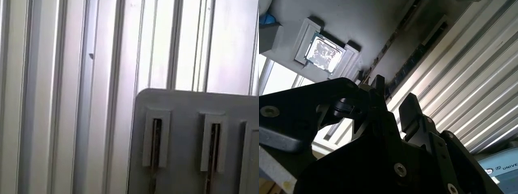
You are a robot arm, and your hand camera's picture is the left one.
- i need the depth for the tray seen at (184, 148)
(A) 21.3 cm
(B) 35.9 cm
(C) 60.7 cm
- A
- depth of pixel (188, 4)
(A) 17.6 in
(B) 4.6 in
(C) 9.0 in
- C
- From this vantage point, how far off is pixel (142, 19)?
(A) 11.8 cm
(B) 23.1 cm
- B
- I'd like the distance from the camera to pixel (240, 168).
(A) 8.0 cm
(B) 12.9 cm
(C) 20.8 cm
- C
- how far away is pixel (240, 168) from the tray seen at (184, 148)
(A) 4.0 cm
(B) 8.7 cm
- A
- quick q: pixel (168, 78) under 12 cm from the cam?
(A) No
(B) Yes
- A
